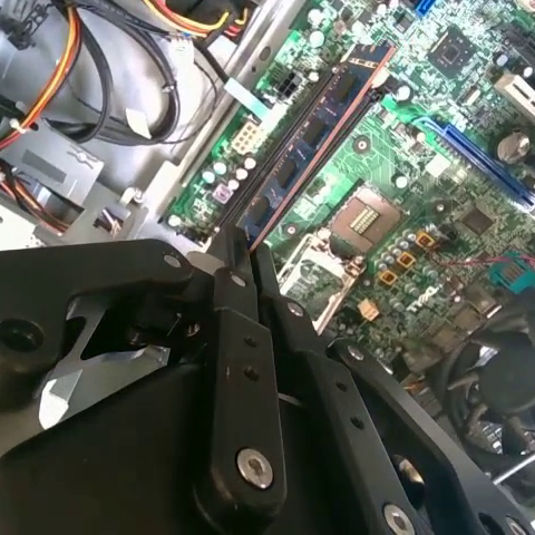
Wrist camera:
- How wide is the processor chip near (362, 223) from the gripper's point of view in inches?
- roughly 1.5 inches
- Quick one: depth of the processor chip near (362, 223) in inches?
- roughly 12.4 inches
